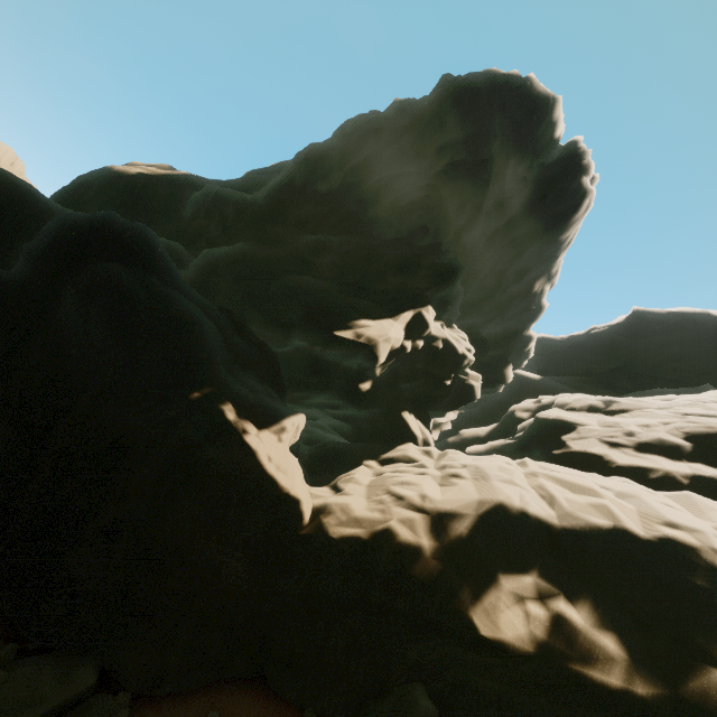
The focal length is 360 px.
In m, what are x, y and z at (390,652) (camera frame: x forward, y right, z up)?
(7.71, 0.69, -6.33)

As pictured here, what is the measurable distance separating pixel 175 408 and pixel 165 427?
0.68 metres

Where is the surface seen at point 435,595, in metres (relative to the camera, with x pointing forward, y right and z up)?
(7.49, 1.60, -4.95)

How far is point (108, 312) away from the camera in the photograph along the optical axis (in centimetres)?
718

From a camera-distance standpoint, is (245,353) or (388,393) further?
(388,393)

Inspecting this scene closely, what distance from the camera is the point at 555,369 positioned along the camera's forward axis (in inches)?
1945

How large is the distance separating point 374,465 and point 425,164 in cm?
1631

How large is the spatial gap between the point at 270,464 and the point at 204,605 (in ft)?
10.9

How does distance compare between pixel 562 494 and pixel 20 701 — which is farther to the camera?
pixel 562 494

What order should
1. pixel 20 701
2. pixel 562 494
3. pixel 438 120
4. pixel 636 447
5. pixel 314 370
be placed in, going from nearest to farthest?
pixel 20 701, pixel 562 494, pixel 314 370, pixel 636 447, pixel 438 120

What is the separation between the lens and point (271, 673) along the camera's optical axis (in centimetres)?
826

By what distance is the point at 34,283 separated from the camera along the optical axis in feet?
25.0

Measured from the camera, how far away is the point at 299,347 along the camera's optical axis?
1312cm

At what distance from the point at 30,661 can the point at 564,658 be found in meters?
10.8

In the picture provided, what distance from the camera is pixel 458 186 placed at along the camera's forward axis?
62.6 ft

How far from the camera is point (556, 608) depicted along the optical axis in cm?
735

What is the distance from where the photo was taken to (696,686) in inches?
248

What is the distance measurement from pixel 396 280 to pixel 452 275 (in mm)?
2389

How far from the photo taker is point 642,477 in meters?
12.5

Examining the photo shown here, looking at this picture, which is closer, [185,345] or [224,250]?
[185,345]

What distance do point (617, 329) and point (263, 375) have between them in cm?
4593

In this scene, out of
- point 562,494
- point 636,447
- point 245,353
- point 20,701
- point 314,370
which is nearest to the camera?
point 20,701

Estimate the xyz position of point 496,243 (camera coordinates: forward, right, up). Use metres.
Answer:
(23.89, 9.22, 7.65)
